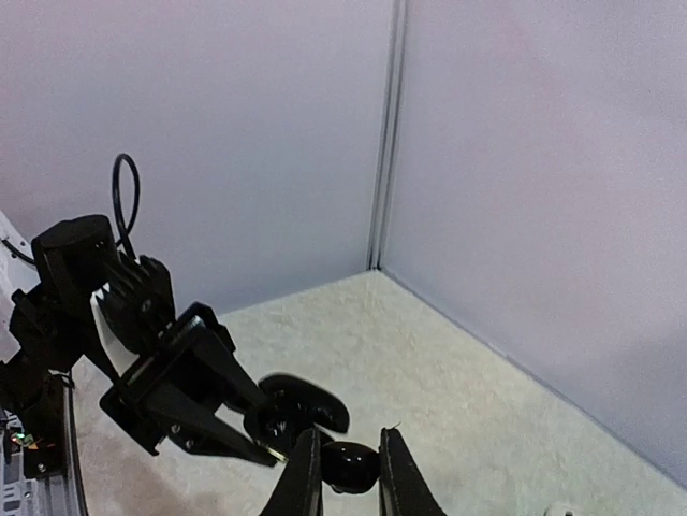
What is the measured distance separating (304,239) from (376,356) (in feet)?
1.02

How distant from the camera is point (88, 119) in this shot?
45.0cm

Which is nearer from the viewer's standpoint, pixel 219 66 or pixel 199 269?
pixel 219 66

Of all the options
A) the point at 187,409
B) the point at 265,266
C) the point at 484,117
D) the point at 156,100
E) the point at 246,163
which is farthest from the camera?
the point at 265,266

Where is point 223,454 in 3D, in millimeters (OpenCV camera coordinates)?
(-73, 119, 192)

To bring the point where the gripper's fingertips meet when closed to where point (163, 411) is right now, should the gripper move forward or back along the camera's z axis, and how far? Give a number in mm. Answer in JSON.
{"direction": "forward", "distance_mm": 81}

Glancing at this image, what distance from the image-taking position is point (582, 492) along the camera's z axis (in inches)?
14.30

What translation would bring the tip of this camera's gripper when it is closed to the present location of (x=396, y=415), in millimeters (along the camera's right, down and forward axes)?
(75, 182, 412)

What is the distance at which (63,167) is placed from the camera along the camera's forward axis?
0.46 meters

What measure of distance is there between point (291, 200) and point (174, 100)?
0.31 m

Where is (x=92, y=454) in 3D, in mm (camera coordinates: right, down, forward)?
(-347, 271, 369)

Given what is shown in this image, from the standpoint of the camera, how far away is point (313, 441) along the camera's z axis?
0.09 m

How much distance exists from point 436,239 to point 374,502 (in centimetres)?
53.1

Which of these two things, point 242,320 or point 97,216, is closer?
point 97,216

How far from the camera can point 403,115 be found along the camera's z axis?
75.5cm

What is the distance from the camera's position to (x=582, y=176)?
46.5 cm

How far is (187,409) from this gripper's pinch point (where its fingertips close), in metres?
0.13

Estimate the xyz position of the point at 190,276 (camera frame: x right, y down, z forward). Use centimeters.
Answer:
(-30.3, 3.9, 67.5)

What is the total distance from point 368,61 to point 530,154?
1.267 ft

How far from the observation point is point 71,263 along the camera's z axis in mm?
203

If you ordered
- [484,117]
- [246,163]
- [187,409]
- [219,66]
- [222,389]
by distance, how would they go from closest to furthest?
[187,409] → [222,389] → [219,66] → [484,117] → [246,163]

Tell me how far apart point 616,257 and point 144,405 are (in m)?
0.59

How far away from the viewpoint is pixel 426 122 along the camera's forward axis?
0.71 meters

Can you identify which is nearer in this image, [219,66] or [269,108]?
[219,66]

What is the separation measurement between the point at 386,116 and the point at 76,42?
0.63 meters

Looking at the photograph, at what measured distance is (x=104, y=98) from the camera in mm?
452

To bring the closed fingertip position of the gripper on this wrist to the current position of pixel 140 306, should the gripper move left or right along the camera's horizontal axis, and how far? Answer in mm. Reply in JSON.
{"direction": "left", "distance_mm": 97}
